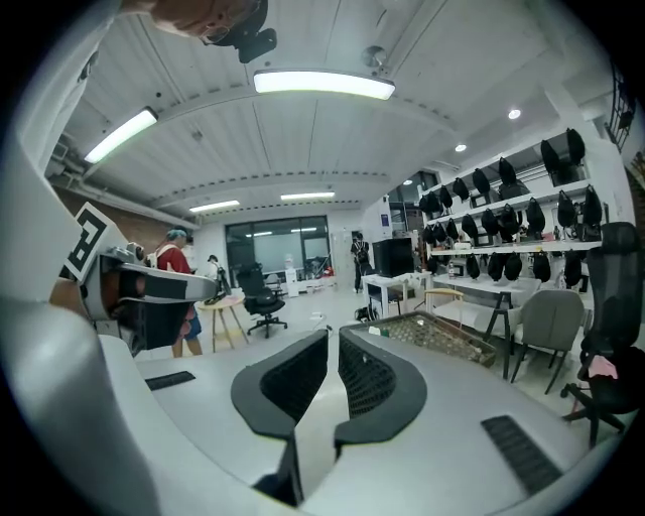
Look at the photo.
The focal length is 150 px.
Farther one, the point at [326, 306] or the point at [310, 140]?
the point at [326, 306]
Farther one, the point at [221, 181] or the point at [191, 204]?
the point at [191, 204]
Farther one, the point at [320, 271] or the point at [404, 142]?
the point at [320, 271]
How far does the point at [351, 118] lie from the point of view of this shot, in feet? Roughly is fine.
5 feet
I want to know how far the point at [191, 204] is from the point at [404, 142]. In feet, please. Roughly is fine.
16 feet
